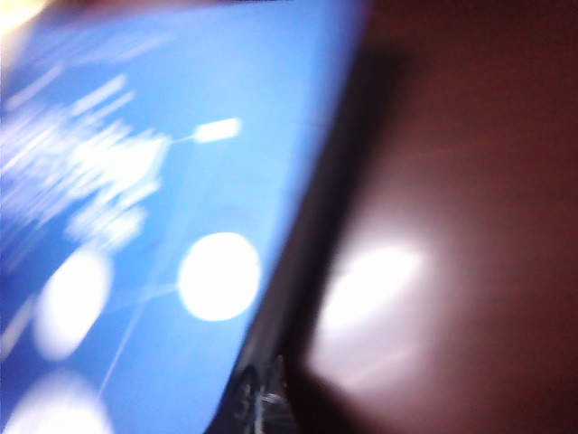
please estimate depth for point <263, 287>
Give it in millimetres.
Approximately 95 millimetres.
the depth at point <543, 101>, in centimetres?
Approximately 9.7 centimetres.
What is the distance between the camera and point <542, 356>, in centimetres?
Approximately 8.4 centimetres.
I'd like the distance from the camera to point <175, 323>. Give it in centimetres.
Approximately 10.1 centimetres.
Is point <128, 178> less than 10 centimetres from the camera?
No.
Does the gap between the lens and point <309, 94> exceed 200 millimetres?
No.
